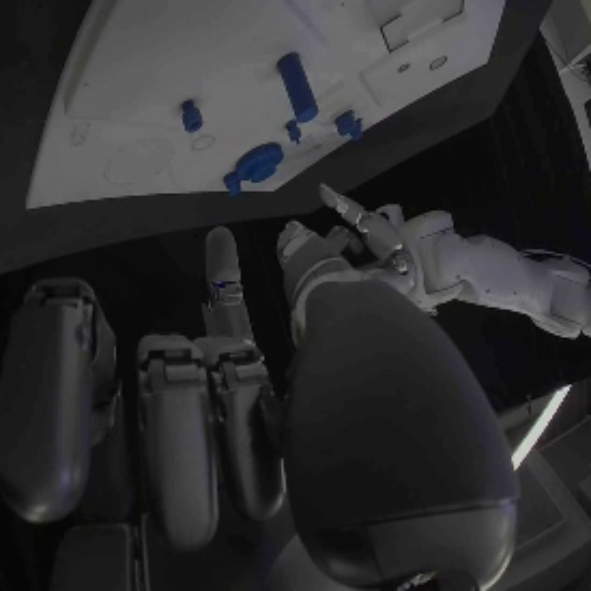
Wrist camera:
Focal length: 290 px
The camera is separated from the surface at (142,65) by 4.7in.
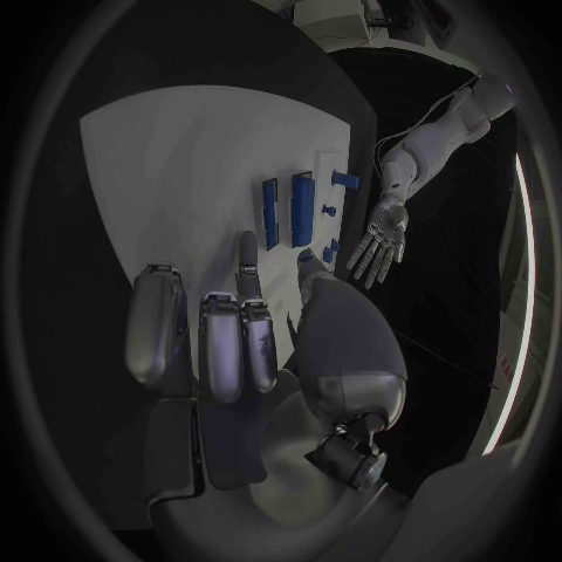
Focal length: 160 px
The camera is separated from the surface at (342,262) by 20.2in.
